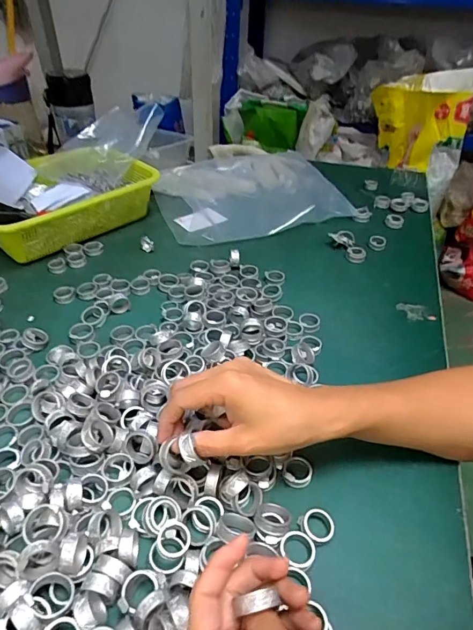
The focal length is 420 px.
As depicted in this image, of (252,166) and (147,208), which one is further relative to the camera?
(252,166)

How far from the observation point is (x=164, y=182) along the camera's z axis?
733 mm

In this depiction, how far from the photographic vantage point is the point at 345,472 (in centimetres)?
35.3

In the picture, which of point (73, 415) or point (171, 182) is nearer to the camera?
point (73, 415)

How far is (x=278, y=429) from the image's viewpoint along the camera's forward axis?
0.968ft

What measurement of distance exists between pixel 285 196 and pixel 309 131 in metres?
1.027

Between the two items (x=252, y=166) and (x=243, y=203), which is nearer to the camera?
(x=243, y=203)

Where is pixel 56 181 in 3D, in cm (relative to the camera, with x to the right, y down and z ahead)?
(-28.8, -21.3, 67.8)

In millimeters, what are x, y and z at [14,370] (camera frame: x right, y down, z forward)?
(-220, 55, 420)

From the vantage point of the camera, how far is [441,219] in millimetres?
1715

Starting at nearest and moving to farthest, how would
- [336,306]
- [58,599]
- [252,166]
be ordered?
[58,599]
[336,306]
[252,166]

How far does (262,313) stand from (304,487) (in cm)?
21.3

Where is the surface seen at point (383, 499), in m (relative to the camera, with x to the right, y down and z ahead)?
(0.116, 0.145, 0.335)

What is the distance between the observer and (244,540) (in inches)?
9.72

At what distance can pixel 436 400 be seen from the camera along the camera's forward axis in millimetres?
336

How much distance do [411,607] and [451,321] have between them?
159.7 cm

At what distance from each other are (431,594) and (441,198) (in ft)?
5.305

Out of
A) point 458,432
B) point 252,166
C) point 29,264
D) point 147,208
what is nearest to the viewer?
point 458,432

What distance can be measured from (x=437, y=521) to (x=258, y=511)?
0.137m

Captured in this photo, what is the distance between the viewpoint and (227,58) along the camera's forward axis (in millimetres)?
1970

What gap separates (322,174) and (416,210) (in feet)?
0.579

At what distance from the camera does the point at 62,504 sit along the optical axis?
1.008ft

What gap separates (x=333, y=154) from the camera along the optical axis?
1.645m
